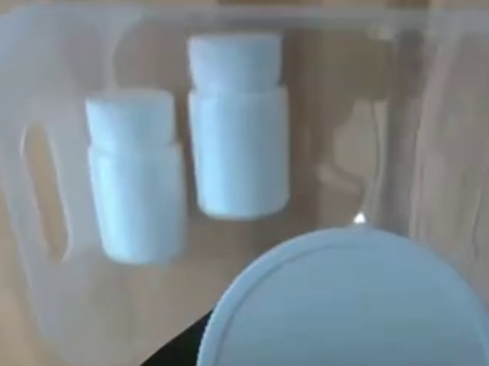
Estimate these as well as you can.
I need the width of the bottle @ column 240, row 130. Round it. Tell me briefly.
For the bottle @ column 240, row 130, the width is 4 centimeters.

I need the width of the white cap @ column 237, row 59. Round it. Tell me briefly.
For the white cap @ column 237, row 59, the width is 2 centimeters.

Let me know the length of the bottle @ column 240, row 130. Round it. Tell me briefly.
End to end, the bottle @ column 240, row 130 spans about 7 centimeters.

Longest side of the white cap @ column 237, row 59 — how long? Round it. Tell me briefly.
The maximum extent of the white cap @ column 237, row 59 is roughly 3 centimeters.

